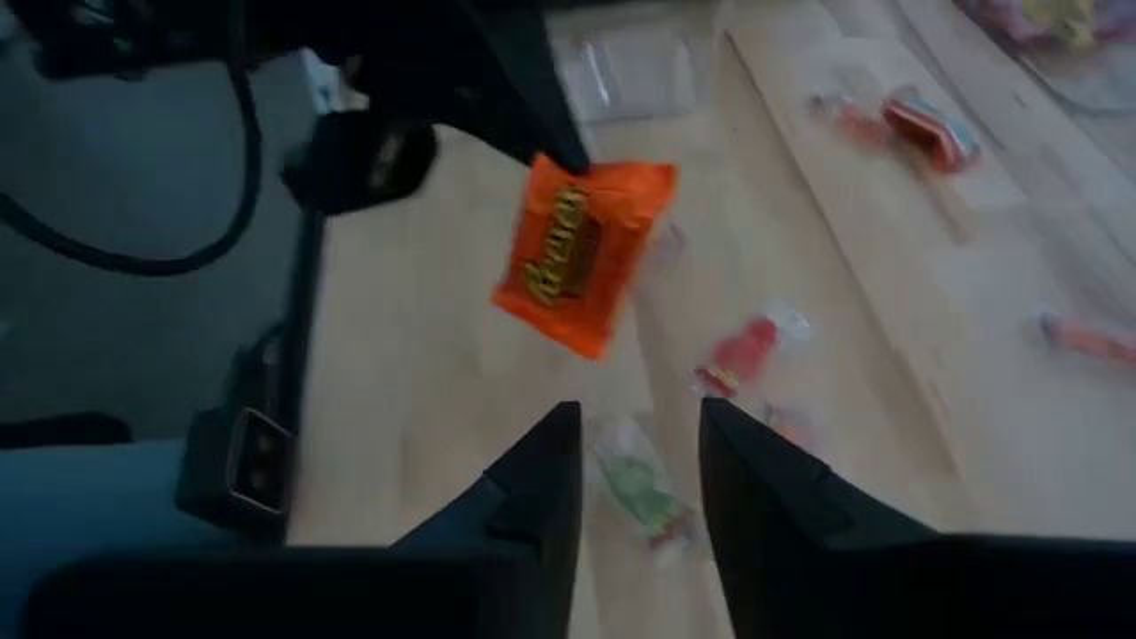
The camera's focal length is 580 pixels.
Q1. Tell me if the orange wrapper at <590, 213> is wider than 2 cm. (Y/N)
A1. Y

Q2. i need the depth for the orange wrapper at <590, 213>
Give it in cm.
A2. The camera is 19.2 cm from the orange wrapper at <590, 213>.

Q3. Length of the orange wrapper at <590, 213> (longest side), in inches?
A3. That's around 2.5 in.

